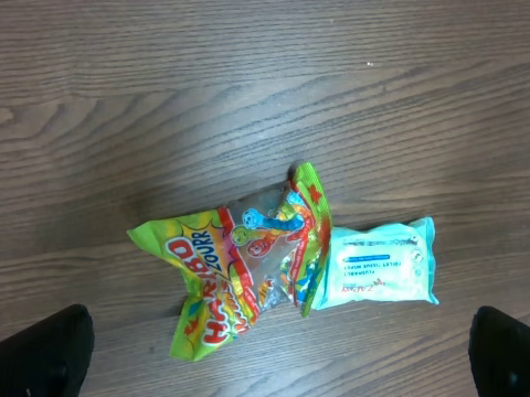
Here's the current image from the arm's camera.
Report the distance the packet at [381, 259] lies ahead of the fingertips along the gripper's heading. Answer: 20.5 centimeters
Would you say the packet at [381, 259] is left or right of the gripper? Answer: right
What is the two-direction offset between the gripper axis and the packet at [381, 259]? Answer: 9.8 centimeters to the right, 12.5 centimeters down
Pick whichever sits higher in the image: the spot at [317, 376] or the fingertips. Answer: the fingertips
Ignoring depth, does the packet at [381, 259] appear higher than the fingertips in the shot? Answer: yes
